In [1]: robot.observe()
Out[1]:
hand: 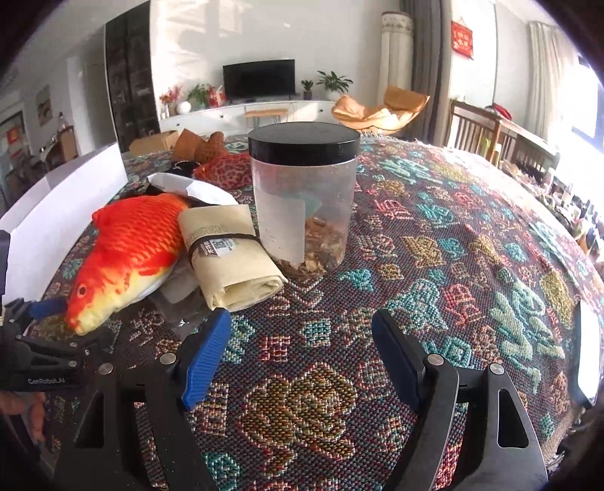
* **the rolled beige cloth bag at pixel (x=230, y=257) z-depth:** 16.3cm
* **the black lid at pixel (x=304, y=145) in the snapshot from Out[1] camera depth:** 13.0cm
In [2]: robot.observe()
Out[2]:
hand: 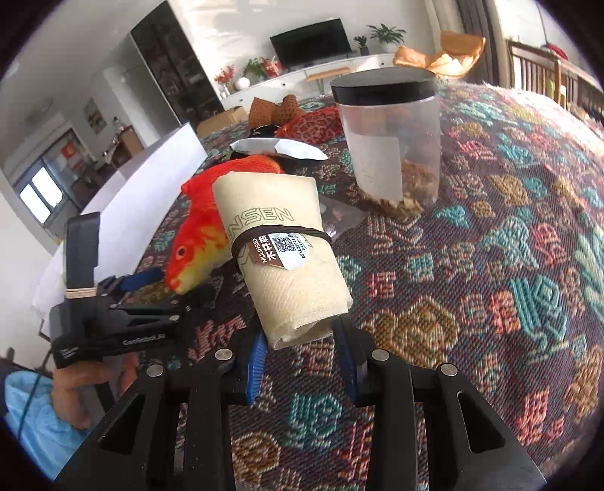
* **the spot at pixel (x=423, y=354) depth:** 11.8cm
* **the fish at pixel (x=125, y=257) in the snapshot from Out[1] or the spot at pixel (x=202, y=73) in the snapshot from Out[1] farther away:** The spot at pixel (x=202, y=73) in the snapshot from Out[1]
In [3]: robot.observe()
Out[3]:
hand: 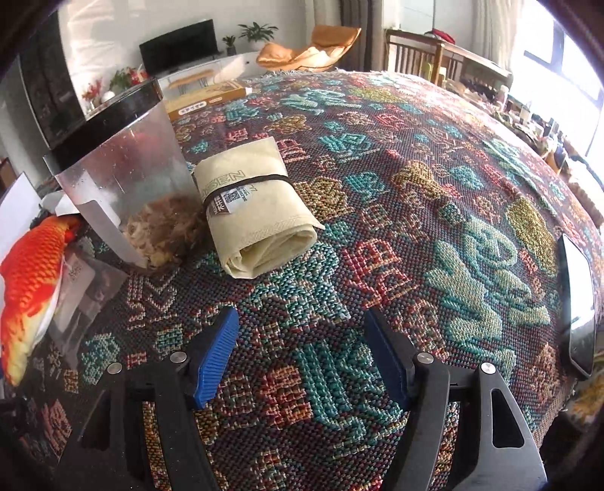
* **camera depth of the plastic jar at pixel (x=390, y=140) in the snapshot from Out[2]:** 14.1cm
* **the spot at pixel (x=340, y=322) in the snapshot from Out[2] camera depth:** 10.3cm
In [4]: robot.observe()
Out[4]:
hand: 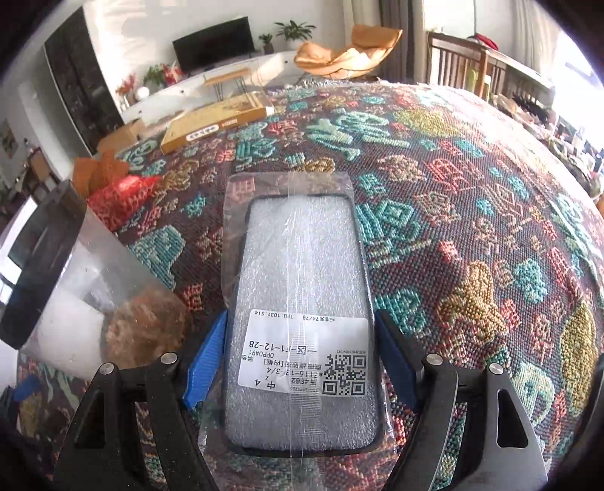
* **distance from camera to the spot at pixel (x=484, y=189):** 18.8cm
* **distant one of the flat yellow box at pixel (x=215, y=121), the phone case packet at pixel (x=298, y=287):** The flat yellow box
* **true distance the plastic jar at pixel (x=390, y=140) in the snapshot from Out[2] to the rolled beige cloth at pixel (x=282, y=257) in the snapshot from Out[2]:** 11.1cm
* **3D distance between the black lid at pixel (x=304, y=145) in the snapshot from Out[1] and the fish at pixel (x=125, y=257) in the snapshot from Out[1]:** 16.0cm
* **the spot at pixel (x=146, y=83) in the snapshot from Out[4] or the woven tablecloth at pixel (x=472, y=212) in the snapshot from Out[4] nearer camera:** The woven tablecloth at pixel (x=472, y=212) in the snapshot from Out[4]
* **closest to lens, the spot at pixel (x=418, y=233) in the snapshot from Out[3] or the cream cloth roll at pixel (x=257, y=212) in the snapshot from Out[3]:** The cream cloth roll at pixel (x=257, y=212) in the snapshot from Out[3]
